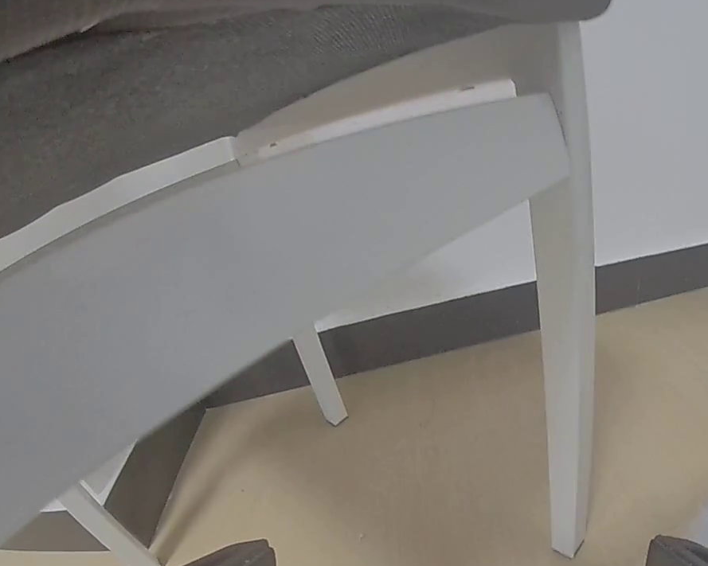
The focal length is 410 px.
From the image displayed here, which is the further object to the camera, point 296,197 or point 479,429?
point 479,429

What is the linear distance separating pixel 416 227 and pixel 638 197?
0.61 meters

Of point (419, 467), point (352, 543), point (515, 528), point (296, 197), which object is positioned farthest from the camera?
point (419, 467)

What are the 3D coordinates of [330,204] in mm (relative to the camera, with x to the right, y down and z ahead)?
(-6, -20, 105)

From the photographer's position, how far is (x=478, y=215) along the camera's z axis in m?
0.14

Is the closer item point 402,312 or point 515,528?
point 515,528

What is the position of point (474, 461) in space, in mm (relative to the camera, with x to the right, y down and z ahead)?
(138, 212, 450)

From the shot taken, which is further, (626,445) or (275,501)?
(275,501)

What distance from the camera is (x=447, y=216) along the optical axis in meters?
0.13

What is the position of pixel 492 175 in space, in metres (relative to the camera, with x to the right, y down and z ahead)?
(0.048, -0.039, 0.141)

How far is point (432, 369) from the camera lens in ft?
2.11

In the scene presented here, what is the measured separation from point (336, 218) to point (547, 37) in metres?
0.13

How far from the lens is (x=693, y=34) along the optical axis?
1.456ft

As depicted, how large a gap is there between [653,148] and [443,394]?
50.2cm

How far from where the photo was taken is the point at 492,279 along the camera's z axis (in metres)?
0.62

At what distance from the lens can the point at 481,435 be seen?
1.584 feet

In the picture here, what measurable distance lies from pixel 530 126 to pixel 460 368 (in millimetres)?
522

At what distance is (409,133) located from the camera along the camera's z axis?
0.12 m

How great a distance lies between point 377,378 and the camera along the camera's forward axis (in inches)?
26.10

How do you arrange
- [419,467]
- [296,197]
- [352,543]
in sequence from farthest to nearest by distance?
1. [419,467]
2. [352,543]
3. [296,197]

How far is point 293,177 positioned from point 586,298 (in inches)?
6.79

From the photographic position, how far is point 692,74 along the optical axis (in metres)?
0.47

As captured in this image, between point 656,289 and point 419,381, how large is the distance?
45.5cm
